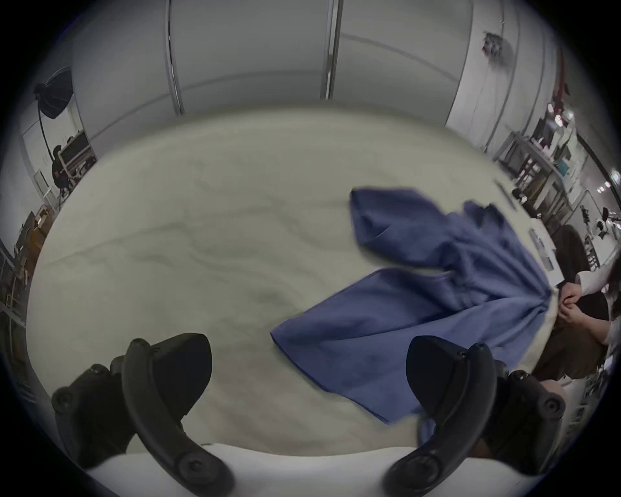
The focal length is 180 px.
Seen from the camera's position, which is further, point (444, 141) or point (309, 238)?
point (444, 141)

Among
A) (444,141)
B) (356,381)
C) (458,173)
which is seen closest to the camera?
(356,381)

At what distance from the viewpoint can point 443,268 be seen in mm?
187

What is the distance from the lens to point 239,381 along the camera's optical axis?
0.396 feet

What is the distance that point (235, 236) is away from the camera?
7.73 inches

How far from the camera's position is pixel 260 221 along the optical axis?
0.688 ft

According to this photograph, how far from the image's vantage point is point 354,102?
58.8 cm

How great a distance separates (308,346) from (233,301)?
0.263 ft

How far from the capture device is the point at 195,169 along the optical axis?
0.264 metres

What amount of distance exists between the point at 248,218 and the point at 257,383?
6.92 inches

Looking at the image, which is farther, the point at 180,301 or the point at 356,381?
the point at 180,301

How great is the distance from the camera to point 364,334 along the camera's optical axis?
0.492 ft

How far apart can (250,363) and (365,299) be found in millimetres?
120

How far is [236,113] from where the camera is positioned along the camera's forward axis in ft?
1.433

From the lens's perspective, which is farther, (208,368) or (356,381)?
(356,381)

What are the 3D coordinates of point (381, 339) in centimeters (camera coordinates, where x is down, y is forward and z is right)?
(8.2, 14.6, 6.4)

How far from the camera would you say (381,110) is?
56.1cm

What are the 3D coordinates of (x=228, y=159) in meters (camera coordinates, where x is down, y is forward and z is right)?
(-0.161, 0.281, -0.146)

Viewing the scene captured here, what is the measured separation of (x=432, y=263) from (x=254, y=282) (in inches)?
7.84

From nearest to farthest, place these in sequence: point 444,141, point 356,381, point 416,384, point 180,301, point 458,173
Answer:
1. point 416,384
2. point 356,381
3. point 180,301
4. point 458,173
5. point 444,141

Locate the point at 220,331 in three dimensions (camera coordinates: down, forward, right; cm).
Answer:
(7.4, 14.2, -8.1)

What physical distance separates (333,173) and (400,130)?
1.246 ft

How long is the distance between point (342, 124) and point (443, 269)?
42.0cm
